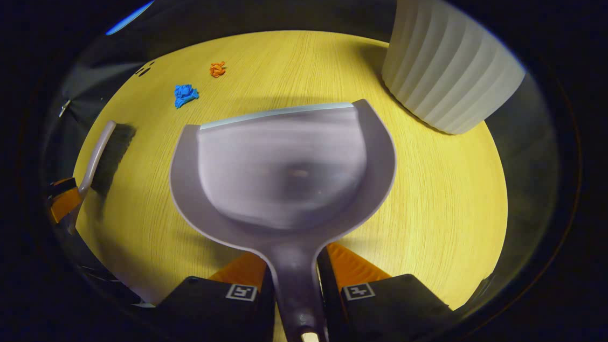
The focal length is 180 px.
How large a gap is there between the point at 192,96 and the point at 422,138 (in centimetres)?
33.0

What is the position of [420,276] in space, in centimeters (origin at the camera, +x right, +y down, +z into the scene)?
(12.5, 12.7, 11.6)

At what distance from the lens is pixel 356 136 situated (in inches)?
6.64

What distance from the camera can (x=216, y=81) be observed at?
0.723 ft

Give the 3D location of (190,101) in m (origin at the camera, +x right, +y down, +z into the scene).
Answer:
(-0.175, -0.122, 0.204)

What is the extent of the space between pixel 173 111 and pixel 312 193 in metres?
0.25

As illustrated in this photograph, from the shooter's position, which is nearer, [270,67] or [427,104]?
[427,104]

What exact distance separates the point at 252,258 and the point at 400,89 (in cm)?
25.9

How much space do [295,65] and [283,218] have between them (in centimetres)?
25.6

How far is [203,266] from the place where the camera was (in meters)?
0.12

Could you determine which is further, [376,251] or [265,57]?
[265,57]

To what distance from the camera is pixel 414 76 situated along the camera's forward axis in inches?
5.41

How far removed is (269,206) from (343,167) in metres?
0.08

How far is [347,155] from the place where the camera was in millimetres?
164

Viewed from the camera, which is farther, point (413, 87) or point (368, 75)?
point (368, 75)

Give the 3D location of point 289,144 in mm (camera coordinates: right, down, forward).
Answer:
(-15, -30, 169)

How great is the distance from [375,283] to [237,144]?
17.7 centimetres

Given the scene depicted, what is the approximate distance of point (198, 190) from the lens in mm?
146

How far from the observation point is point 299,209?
0.489 feet

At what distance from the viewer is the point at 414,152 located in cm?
17.1

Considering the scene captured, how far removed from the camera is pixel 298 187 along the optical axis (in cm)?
15.7
